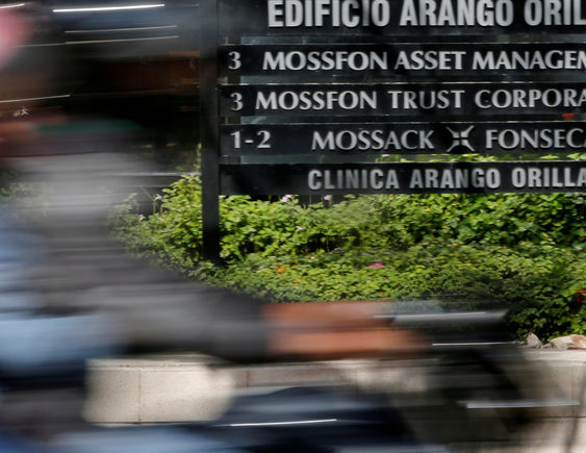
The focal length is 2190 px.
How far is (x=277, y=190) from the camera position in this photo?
43.7 feet

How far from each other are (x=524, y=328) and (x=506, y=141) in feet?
7.53

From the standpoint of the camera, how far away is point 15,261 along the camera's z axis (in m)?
4.31

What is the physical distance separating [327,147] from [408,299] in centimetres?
770

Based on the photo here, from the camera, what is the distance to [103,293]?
4.77m

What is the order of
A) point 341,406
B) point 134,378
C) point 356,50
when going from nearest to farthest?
1. point 341,406
2. point 134,378
3. point 356,50

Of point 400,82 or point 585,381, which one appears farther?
point 400,82

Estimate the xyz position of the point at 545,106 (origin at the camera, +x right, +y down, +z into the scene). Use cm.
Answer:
(156, -74, 1351)

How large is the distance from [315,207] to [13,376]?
10946 mm

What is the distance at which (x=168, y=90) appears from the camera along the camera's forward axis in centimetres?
517

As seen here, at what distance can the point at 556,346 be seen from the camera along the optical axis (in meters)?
11.1

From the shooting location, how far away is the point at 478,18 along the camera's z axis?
44.7ft

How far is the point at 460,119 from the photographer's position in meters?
13.8

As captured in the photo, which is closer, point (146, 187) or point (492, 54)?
point (492, 54)

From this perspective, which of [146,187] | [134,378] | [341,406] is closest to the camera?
[341,406]

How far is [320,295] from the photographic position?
1199 centimetres

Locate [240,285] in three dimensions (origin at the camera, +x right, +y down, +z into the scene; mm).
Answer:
(-287, 327, 12088)

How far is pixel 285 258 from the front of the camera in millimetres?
13805

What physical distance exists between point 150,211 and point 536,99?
13.2 ft

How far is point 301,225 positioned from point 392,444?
10.0m

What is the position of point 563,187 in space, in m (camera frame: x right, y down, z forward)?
(1.68, -0.24, 13.56)

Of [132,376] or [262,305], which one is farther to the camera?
[132,376]

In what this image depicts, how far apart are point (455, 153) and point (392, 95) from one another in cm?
53
